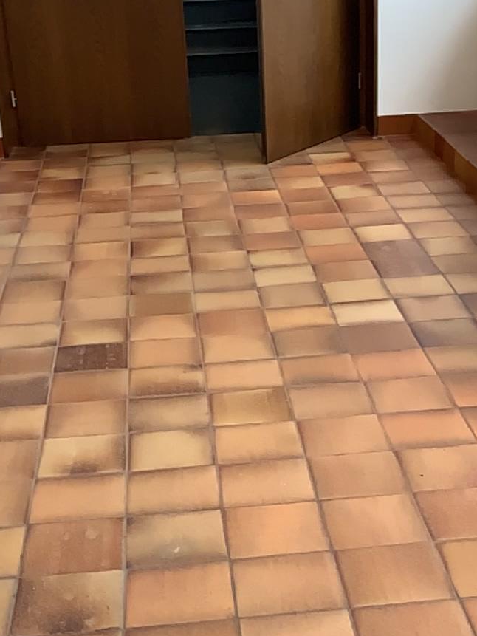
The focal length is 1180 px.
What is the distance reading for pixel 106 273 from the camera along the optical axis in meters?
4.83

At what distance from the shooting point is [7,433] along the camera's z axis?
3.48 metres

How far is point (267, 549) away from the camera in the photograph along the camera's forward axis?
9.16 feet

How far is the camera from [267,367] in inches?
152

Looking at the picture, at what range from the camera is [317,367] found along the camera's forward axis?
3839 millimetres

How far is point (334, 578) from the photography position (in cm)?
267

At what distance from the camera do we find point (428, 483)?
3069 mm

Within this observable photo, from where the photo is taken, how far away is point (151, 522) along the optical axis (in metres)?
2.94
